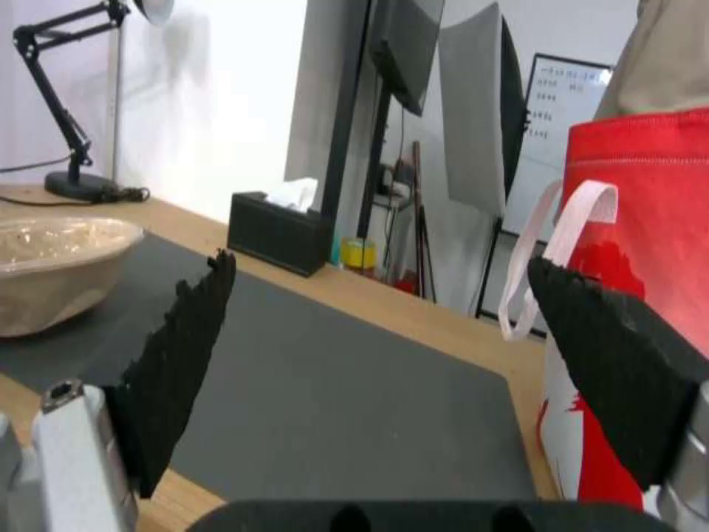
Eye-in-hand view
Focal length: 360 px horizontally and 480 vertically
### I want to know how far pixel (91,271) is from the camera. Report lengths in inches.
15.2 inches

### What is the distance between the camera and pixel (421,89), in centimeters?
135.8 centimeters

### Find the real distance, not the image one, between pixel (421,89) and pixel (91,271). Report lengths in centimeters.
122.4 centimeters

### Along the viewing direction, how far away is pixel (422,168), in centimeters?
312.8 centimeters

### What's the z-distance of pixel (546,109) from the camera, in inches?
95.0 inches

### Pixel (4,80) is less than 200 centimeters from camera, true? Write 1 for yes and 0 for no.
1

